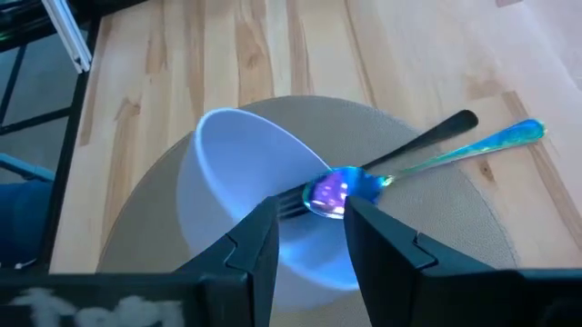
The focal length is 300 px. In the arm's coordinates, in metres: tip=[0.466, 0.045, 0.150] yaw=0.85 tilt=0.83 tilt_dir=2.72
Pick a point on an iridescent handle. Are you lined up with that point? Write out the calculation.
Iridescent handle: at (526, 132)
Spot straight below the gripper: (360, 257)
Gap right in the image ≈ 0.143 m
Gap up in the image ≈ 0.093 m
Image right, in the arm's axes = (cos(yaw), sin(yaw)) = (cos(0.85), sin(0.85)) = (0.660, 0.751)
Image up, in the arm's axes = (-sin(yaw), cos(yaw)) = (-0.751, 0.660)
Move = gap right × image right + gap up × image up = 0.143 × (0.660, 0.751) + 0.093 × (-0.751, 0.660) = (0.025, 0.169) m
New position = tip + move = (0.466, 0.045) + (0.025, 0.169) = (0.491, 0.214) m
Distance to move = √(0.025² + 0.169²) = 0.171 m
Lined up (within 0.02 m)? 0.171 ≥ 0.02, so no
